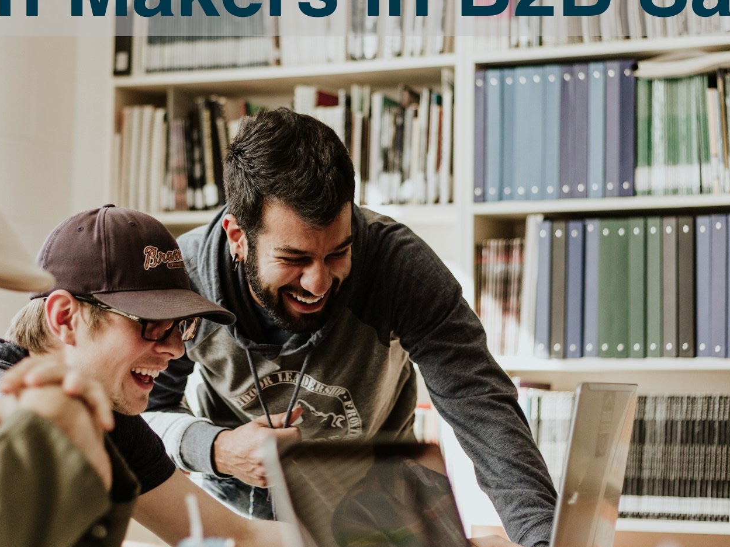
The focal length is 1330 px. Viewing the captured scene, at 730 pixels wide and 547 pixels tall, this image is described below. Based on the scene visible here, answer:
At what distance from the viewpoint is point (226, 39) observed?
353 cm

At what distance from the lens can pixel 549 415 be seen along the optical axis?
3137 millimetres

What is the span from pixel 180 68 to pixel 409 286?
1567mm

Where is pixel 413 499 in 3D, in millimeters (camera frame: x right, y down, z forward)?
(48, 226, 1353)

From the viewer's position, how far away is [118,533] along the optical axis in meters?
1.33

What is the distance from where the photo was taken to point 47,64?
3725 millimetres

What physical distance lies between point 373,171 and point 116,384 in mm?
1581

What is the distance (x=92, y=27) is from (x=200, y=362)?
5.87 feet

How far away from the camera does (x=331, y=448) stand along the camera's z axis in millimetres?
1249

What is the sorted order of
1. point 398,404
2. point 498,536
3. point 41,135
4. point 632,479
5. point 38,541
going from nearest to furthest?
point 38,541 → point 498,536 → point 398,404 → point 632,479 → point 41,135

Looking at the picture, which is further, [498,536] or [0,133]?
[0,133]

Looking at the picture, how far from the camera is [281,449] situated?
3.84 ft

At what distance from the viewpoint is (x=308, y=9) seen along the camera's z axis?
11.4ft

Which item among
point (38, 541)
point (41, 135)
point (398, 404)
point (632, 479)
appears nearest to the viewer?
point (38, 541)

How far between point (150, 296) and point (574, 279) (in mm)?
1547

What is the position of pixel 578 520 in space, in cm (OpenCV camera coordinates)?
(24, 28, 155)

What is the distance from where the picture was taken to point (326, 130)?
2.20 m

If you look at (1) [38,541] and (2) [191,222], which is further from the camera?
(2) [191,222]

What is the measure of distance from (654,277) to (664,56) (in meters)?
0.52

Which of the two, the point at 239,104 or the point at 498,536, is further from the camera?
the point at 239,104

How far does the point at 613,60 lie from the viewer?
321 centimetres

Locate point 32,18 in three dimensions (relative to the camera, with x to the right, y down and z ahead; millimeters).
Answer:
(-943, -722, 3695)

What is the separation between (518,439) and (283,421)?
452 millimetres
